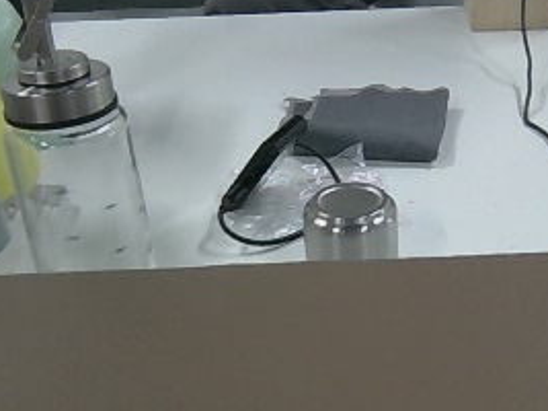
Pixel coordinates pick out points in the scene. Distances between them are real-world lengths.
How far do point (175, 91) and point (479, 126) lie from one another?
0.929 ft

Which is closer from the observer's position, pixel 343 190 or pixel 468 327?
pixel 468 327

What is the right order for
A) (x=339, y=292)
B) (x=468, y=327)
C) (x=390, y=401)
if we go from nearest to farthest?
(x=390, y=401), (x=468, y=327), (x=339, y=292)

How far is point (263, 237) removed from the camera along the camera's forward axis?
633 millimetres

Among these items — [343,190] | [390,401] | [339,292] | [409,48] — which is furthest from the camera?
[409,48]

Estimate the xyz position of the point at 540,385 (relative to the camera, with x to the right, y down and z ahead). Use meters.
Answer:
(0.095, 0.064, 0.328)

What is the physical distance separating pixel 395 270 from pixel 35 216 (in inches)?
7.13

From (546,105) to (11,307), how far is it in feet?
1.757

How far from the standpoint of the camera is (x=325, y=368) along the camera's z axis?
350mm

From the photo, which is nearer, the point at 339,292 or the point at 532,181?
the point at 339,292

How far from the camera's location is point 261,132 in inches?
31.38

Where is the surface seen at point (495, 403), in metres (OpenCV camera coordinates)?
(0.077, 0.069, 0.322)

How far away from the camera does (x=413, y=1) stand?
1.212m

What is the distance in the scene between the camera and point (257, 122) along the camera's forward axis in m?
0.814

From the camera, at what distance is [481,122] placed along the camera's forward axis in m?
0.782

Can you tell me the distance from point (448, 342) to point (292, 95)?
0.527m

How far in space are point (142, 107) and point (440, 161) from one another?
0.923 feet

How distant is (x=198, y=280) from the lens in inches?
16.23

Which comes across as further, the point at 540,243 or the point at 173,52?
the point at 173,52

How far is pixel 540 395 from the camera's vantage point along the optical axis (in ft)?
1.063

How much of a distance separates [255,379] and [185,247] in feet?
0.980

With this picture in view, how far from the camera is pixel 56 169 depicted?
46.0 cm

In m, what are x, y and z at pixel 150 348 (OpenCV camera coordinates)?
(-0.047, 0.055, 0.373)
